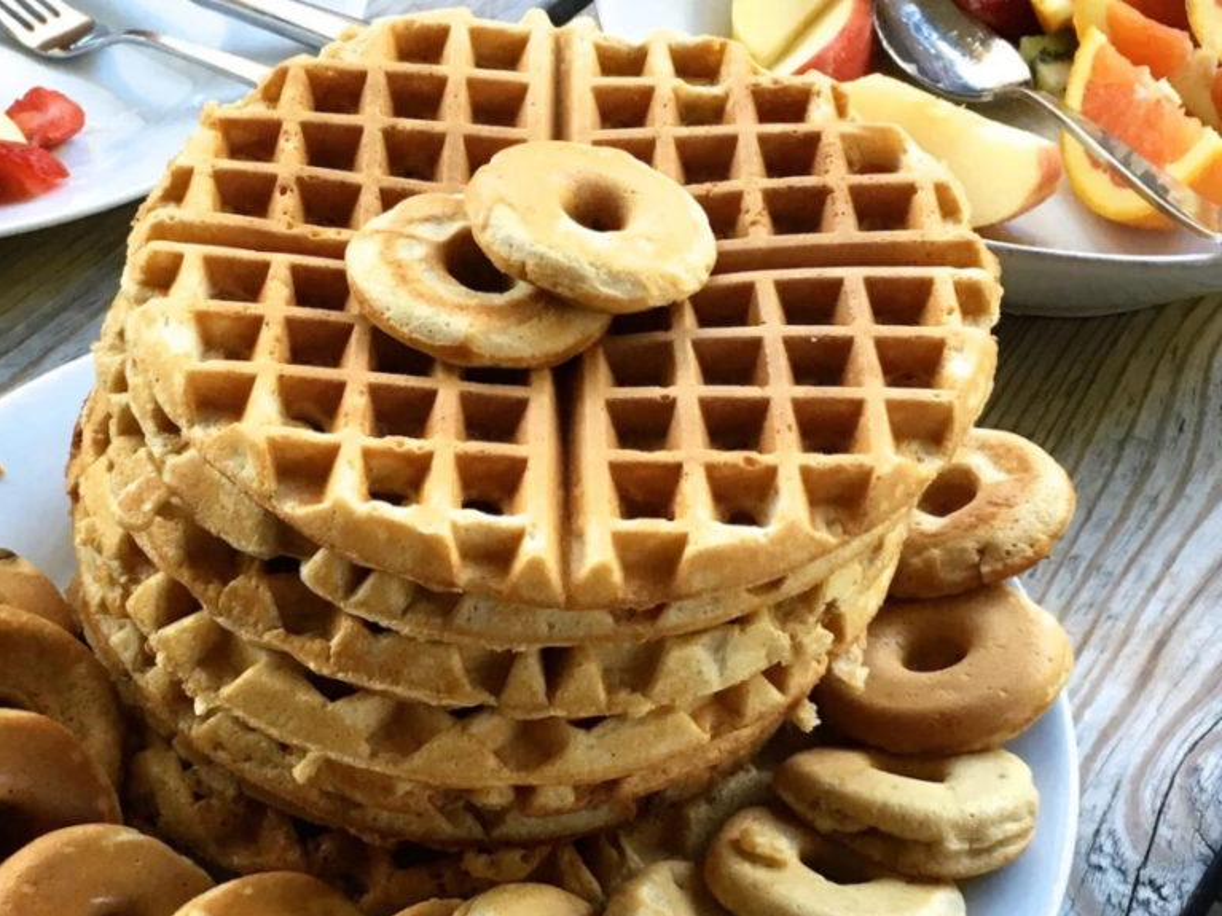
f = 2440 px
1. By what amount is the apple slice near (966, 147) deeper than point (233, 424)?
approx. 19.0 centimeters
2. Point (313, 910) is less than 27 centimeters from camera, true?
no
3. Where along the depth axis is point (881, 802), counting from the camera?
approx. 49.1 centimeters
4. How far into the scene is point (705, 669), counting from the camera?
approx. 47.7 centimeters
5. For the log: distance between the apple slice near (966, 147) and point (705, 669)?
approx. 24.7 centimeters
